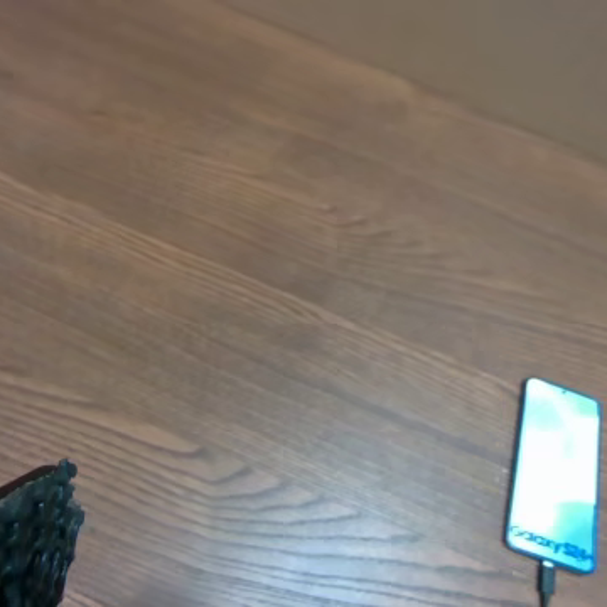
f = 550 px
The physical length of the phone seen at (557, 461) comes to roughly 156 mm.
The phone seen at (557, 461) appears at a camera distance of 478 mm.
